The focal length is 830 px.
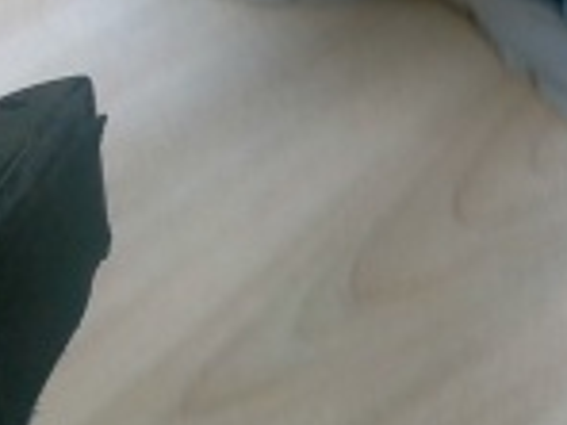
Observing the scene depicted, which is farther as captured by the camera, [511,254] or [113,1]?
[113,1]

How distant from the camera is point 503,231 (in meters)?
0.192

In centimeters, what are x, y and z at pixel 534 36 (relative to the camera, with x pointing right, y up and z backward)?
(5.6, 3.9, -18.1)

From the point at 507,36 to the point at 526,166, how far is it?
3.1 centimetres

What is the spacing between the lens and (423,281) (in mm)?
193

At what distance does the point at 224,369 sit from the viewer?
196mm

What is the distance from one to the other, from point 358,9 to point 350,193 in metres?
0.046

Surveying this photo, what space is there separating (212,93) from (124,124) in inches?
0.91

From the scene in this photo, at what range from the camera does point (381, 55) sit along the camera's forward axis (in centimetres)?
20.2

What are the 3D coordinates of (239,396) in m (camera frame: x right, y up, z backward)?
(-0.010, -0.042, -0.194)

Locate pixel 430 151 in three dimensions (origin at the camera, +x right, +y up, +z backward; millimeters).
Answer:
(35, 15, -197)

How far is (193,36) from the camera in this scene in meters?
0.209

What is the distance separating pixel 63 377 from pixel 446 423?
89 mm

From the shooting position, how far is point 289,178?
0.658 ft

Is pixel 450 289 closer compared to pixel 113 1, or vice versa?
pixel 450 289

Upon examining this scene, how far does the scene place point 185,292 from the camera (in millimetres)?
199

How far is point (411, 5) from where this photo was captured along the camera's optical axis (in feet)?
0.663

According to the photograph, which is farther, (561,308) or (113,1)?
(113,1)

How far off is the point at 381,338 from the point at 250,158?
0.173ft

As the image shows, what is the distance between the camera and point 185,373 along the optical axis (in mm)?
197

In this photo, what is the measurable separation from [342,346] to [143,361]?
1.83 inches
